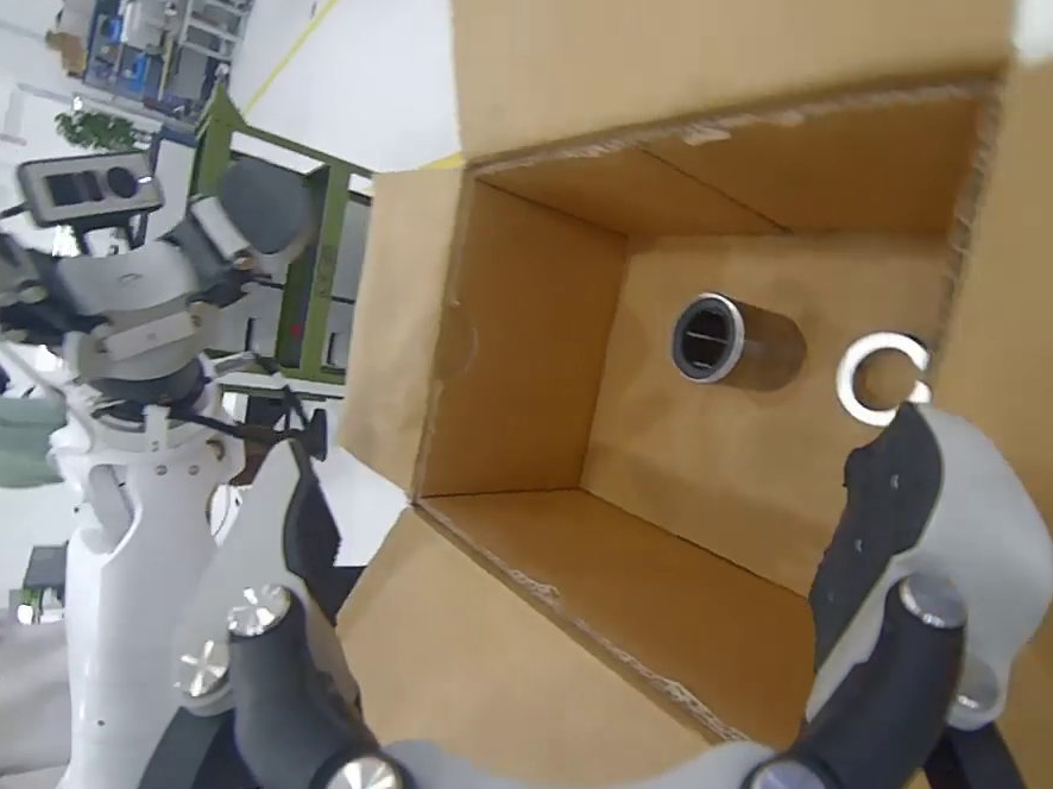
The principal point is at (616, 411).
Question: Give three numbers, x, y, z, in cm: the position of the hollow metal cylinder relative to the camera, with axes x right, y up, z backward.
Answer: 6.8, 4.2, -33.2

